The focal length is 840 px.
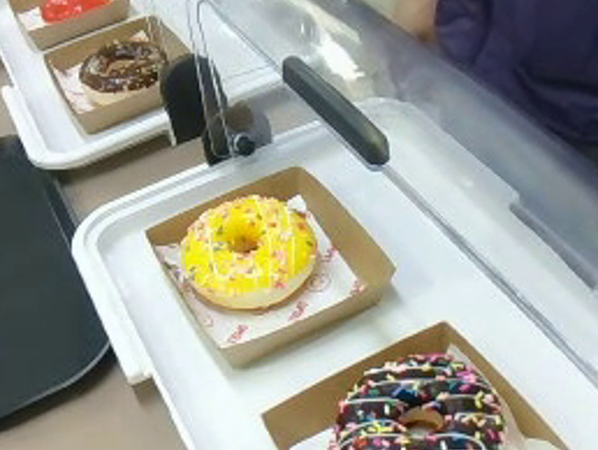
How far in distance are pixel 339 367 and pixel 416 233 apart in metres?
0.127

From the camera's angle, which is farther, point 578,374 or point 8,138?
point 8,138

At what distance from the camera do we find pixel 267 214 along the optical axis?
1.909 ft

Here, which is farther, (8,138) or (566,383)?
(8,138)

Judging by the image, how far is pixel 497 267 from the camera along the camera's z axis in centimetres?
54.7

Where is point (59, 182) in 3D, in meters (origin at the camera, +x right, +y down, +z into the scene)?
(-0.223, -0.041, 0.765)

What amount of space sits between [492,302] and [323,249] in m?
0.124

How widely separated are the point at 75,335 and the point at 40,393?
5.8 centimetres

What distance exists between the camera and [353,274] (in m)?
0.561

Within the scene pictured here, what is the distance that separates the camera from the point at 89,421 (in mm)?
533

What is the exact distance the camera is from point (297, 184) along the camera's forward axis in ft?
2.087

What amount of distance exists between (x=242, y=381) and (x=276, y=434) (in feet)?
0.186

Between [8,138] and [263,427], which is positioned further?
[8,138]

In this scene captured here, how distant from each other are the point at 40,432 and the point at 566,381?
0.339 m

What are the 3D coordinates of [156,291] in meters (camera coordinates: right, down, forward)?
(-0.102, 0.047, 0.601)

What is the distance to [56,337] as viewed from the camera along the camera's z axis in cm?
60.3

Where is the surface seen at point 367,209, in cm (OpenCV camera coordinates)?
(5.1, -1.1, 62.3)

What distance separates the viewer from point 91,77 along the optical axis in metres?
0.862

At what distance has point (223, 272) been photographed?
0.560 m

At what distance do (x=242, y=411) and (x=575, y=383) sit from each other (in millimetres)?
201

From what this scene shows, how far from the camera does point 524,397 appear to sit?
454 millimetres
